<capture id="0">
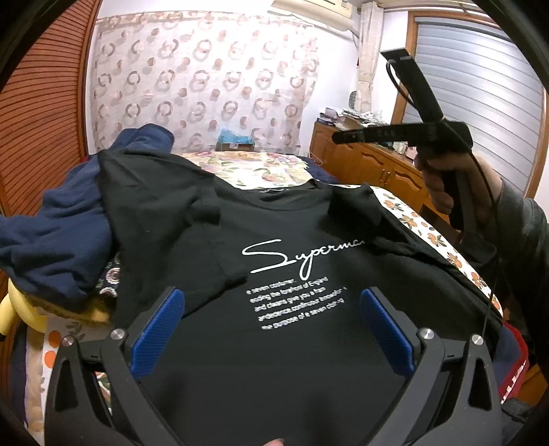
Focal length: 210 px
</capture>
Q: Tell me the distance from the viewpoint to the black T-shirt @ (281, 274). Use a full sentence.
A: The black T-shirt @ (281, 274) appears at a camera distance of 229 millimetres.
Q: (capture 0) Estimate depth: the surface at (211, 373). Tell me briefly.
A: The surface at (211, 373) is at a depth of 128 millimetres.
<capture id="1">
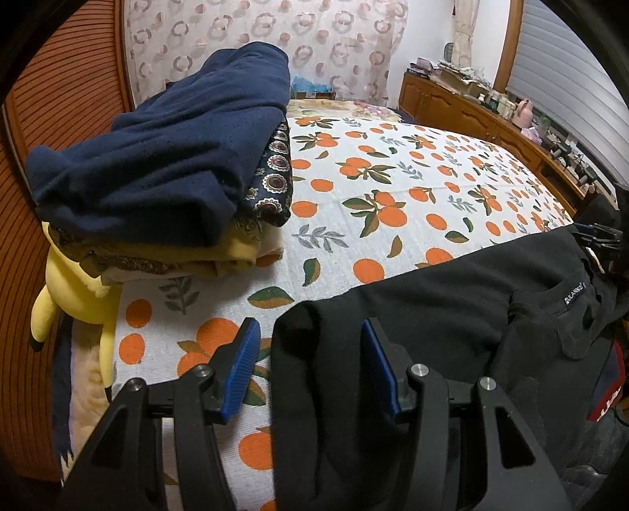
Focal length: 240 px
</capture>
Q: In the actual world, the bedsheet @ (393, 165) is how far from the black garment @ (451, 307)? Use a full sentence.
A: The segment joining the bedsheet @ (393, 165) and the black garment @ (451, 307) has a length of 177 millimetres.
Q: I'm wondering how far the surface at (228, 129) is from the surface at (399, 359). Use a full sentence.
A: distance from the surface at (399, 359) to the surface at (228, 129) is roughly 132 millimetres
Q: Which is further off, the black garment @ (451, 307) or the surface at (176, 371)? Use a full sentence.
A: When the black garment @ (451, 307) and the surface at (176, 371) are compared by camera distance, the farther is the black garment @ (451, 307).
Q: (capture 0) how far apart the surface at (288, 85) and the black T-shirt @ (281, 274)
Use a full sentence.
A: The straight-line distance between the surface at (288, 85) and the black T-shirt @ (281, 274) is 2159 millimetres.
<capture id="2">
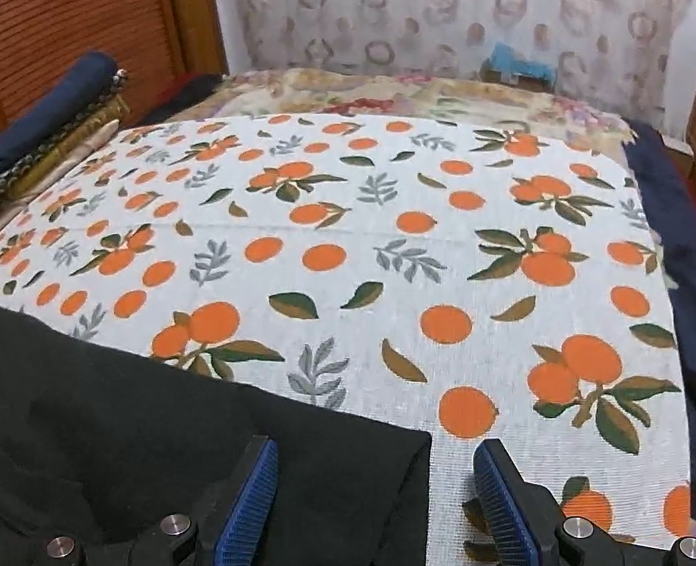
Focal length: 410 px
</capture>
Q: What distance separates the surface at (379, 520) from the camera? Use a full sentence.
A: The surface at (379, 520) lies at roughly 102 millimetres from the camera.
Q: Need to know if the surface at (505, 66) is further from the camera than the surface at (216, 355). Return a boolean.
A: True
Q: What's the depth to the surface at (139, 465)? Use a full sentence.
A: From where the picture was taken, the surface at (139, 465) is about 114 millimetres away.
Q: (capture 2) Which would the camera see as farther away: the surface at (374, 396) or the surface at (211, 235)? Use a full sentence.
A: In terms of distance to the camera, between the surface at (374, 396) and the surface at (211, 235) the larger belongs to the surface at (211, 235).
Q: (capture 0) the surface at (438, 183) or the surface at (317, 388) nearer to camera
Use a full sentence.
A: Of the surface at (438, 183) and the surface at (317, 388), the lower depth value goes to the surface at (317, 388).
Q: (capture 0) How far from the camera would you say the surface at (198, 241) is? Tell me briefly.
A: The scene depth at the surface at (198, 241) is 223 millimetres.
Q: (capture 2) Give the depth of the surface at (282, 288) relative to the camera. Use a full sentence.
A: In camera coordinates, the surface at (282, 288) has a depth of 192 millimetres.
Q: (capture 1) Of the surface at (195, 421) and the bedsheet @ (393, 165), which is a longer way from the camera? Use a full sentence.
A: For the surface at (195, 421) versus the bedsheet @ (393, 165), the deeper object is the bedsheet @ (393, 165).
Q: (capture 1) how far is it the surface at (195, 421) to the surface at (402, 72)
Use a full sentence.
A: The Euclidean distance from the surface at (195, 421) to the surface at (402, 72) measures 2556 millimetres.
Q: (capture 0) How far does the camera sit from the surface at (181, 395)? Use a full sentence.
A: Looking through the camera, the surface at (181, 395) is about 106 millimetres away.
